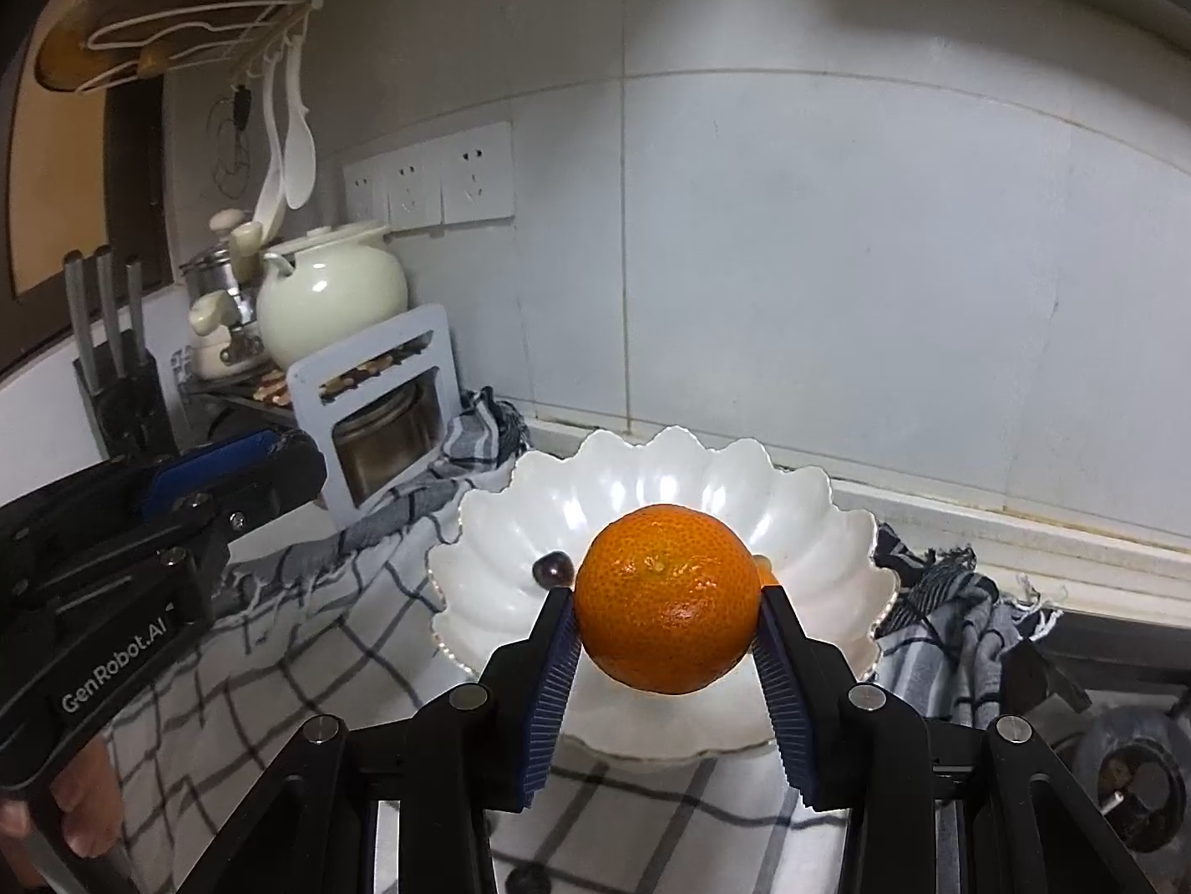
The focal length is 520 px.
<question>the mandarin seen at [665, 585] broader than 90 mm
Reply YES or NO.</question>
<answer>NO</answer>
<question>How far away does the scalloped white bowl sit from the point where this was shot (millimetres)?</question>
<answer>approximately 356 mm</answer>
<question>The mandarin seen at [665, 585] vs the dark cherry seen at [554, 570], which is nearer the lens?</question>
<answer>the mandarin</answer>
